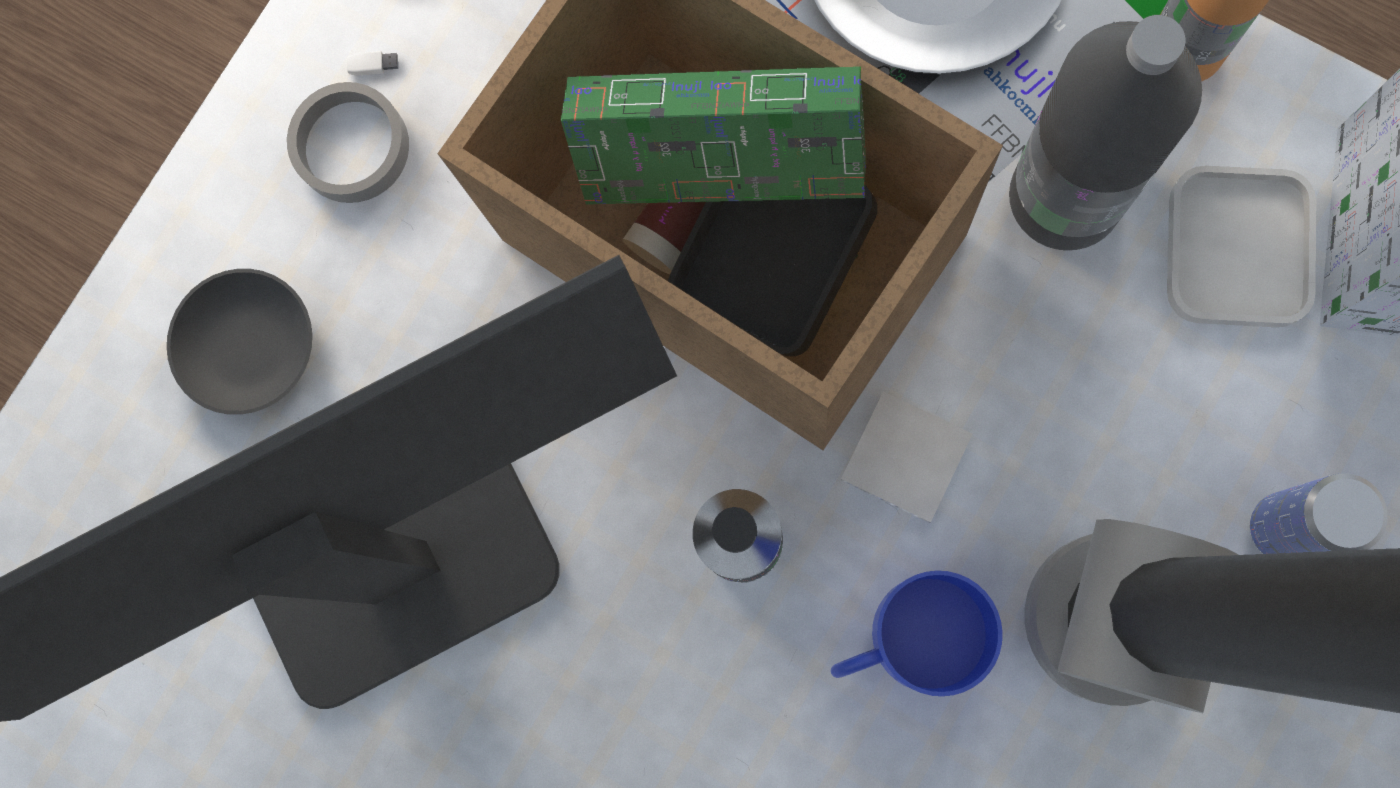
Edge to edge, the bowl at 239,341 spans 11.3 centimeters.
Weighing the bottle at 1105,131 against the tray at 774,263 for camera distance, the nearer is the bottle.
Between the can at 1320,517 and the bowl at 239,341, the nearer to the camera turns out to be the can.
